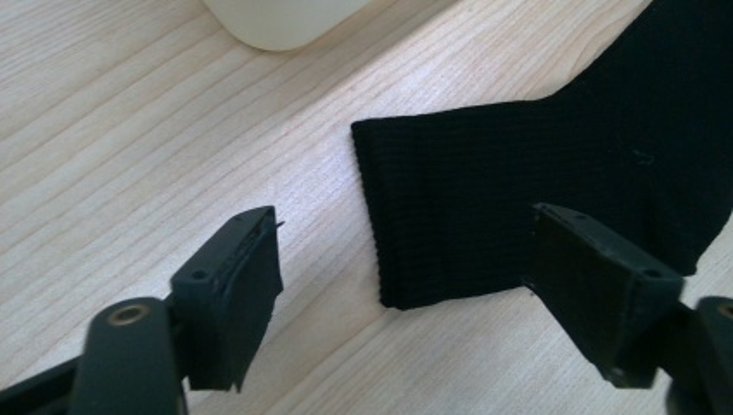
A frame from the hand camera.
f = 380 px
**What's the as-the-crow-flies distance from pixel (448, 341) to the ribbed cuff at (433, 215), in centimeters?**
4.9 centimeters

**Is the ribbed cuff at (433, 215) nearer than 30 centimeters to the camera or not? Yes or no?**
yes

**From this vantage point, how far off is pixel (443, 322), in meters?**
0.145 meters

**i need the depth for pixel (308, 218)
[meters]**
0.147 meters

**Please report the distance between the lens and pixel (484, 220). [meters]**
0.153 meters

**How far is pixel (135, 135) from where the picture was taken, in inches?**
5.7 inches

